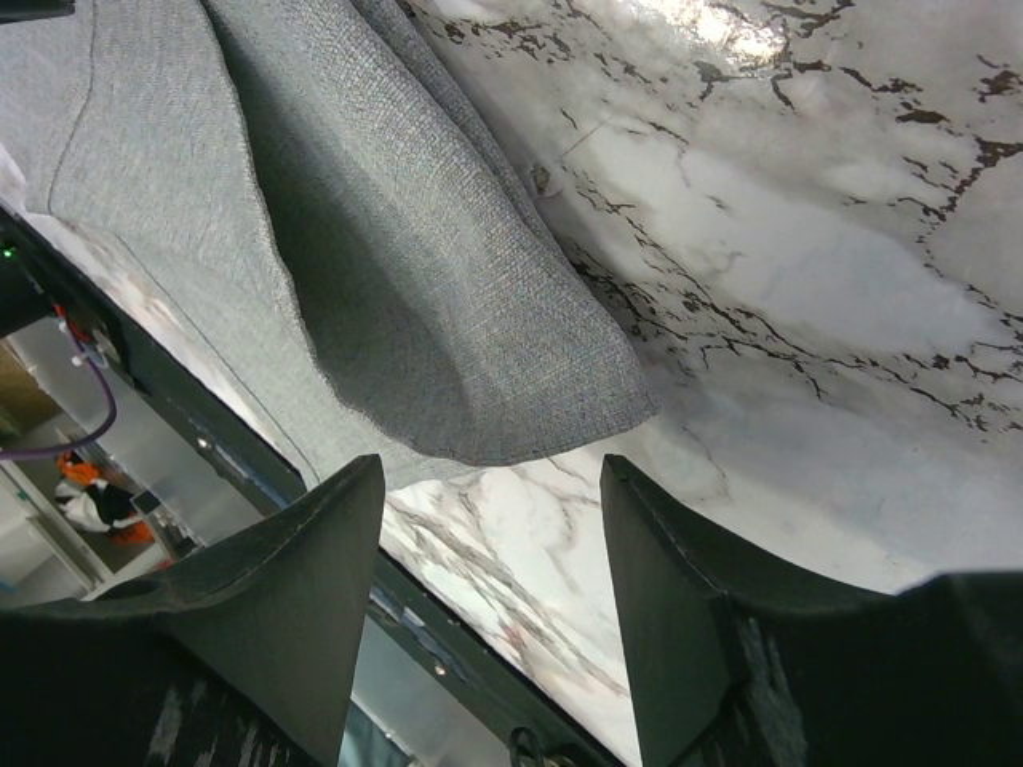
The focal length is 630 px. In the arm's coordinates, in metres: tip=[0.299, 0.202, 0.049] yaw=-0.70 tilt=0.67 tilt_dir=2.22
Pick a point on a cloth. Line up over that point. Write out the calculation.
Cloth: at (282, 160)
Where the gripper would land: (539, 422)
Offset right in the picture: about -0.094 m
Offset up in the picture: about 0.044 m
Picture right, in the arm's axes = (cos(yaw), sin(yaw)) = (cos(-0.70), sin(-0.70)) = (0.765, -0.644)
Picture up, in the arm's axes = (-sin(yaw), cos(yaw)) = (0.644, 0.765)
Move = offset right * picture right + offset up * picture up = -0.094 * (0.765, -0.644) + 0.044 * (0.644, 0.765) = (-0.044, 0.094) m
Goal = tip + move = (0.299, 0.202) + (-0.044, 0.094) = (0.255, 0.296) m
Distance to move = sqrt((-0.044)^2 + 0.094^2) = 0.104 m
Already lined up (within 0.02 m)? 0.104 >= 0.02, so no
